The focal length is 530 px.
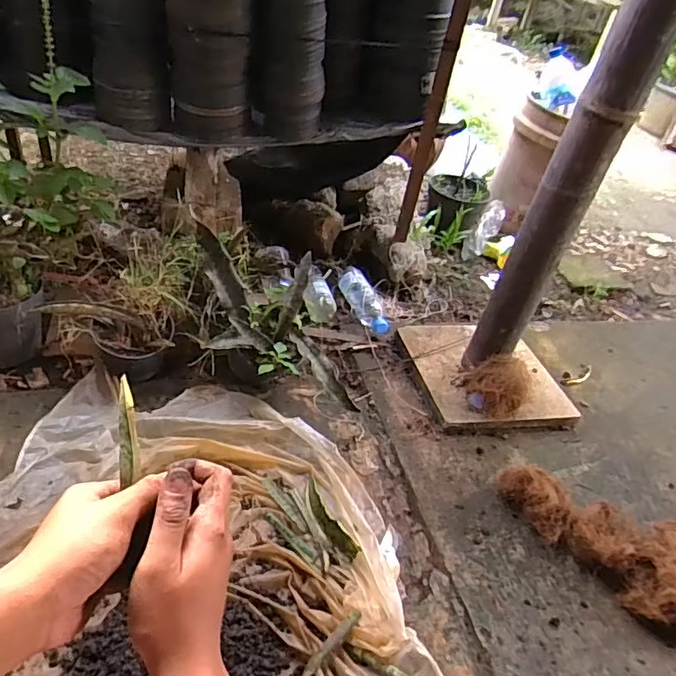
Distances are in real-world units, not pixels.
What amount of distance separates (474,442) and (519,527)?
18.7 centimetres

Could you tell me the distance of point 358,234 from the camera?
1525mm

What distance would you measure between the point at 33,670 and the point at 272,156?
4.363 feet

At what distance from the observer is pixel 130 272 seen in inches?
37.17

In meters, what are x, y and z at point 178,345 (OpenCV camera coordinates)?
(-0.324, 0.017, 1.028)

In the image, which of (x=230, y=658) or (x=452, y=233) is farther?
(x=452, y=233)

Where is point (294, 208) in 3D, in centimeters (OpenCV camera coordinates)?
(-13.9, -38.6, 160.2)

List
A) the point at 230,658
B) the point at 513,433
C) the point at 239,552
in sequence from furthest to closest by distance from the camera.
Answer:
the point at 513,433, the point at 239,552, the point at 230,658

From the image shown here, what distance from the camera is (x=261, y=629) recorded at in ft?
2.228

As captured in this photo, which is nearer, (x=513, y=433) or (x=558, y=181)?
(x=558, y=181)

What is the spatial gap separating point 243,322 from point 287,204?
2.442 feet

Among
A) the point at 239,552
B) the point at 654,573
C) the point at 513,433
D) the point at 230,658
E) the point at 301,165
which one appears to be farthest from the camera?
the point at 301,165

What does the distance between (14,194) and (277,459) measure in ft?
2.133

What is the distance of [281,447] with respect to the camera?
0.963 meters

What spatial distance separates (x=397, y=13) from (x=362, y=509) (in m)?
1.057

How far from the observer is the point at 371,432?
1.023 metres

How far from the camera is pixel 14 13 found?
1033 mm

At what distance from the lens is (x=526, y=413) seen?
1.141m

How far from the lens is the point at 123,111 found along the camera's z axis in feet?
3.670

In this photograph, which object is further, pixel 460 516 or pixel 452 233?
pixel 452 233

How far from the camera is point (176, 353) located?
103.0 cm

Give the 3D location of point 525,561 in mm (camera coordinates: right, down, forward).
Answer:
(294, 360, 874)

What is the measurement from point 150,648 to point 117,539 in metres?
0.069
